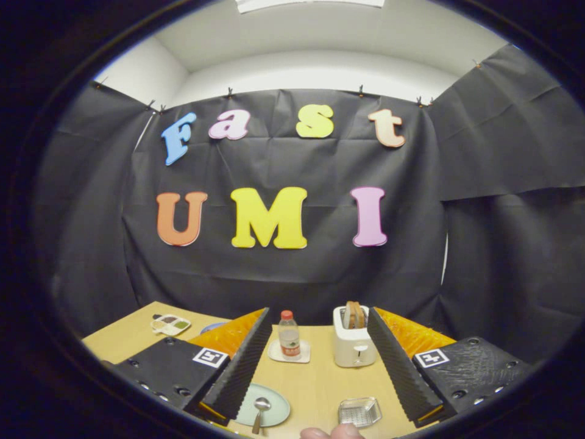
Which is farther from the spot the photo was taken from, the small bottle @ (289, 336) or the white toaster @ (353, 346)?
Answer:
The small bottle
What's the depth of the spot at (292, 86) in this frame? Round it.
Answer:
94cm
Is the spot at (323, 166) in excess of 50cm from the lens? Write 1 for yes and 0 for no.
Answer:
1
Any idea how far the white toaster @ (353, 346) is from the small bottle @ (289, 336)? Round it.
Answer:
17cm
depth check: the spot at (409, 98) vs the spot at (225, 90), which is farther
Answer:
The spot at (225, 90)
